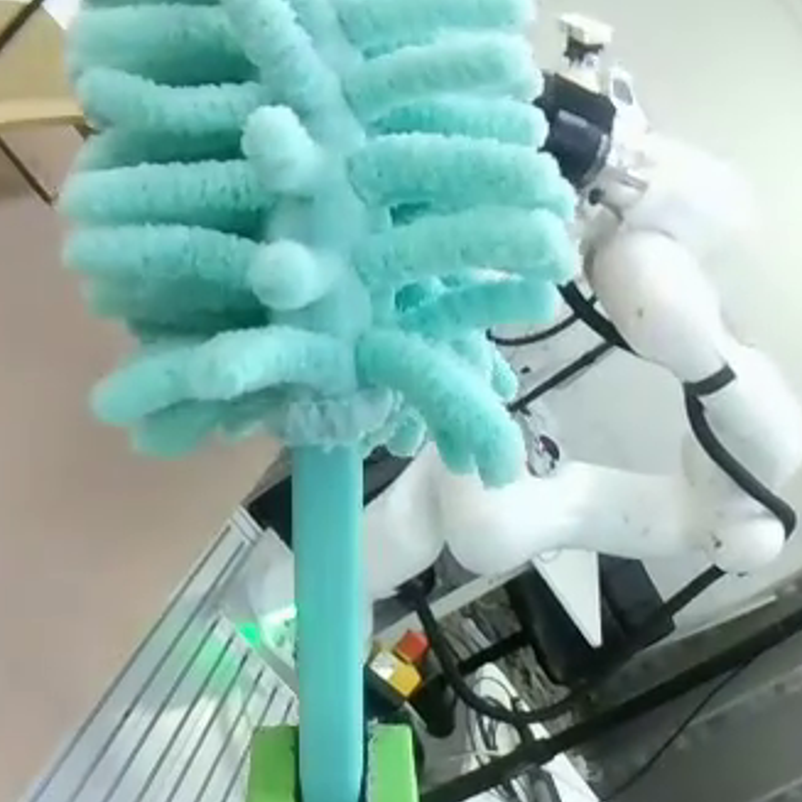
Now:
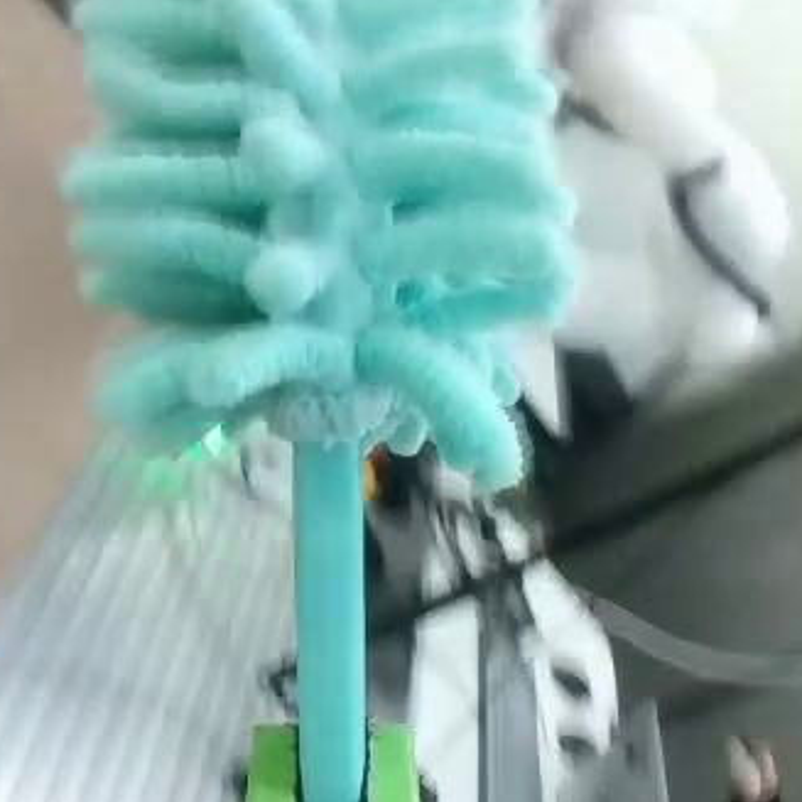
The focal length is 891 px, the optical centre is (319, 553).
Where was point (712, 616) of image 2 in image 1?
out of view
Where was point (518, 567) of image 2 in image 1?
[549, 757]
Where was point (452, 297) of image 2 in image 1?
moved
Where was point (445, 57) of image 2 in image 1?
moved
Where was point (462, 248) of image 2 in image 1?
moved
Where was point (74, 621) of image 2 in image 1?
[126, 780]
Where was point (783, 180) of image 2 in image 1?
out of view
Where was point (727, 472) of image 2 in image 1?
[736, 654]
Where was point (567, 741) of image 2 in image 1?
out of view
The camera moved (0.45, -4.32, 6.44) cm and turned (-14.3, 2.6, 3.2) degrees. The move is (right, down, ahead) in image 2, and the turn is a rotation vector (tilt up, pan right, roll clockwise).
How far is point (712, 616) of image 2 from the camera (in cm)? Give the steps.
Same point in image 1: out of view, so can't triangulate
Depth by eye: about 307.8 cm
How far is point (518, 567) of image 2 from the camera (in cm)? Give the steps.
Same point in image 1: (549, 757)
Lens distortion: too large to triangulate
Depth by eye: about 69.9 cm
